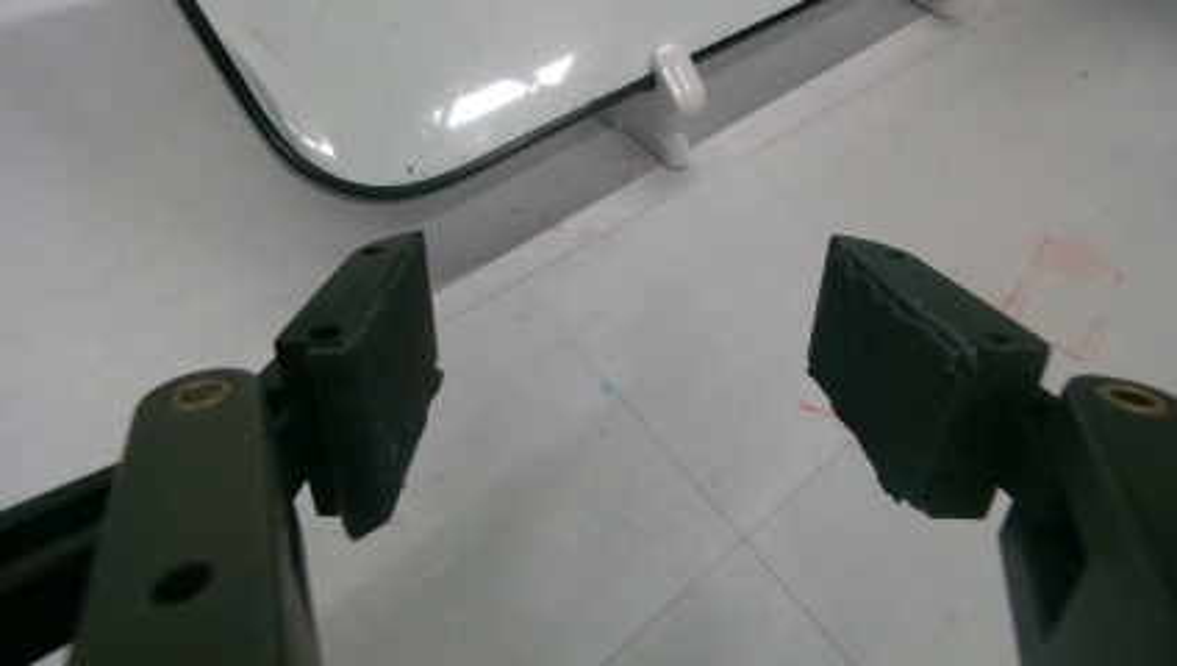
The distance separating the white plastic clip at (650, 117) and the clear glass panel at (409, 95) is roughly 8 centimetres.
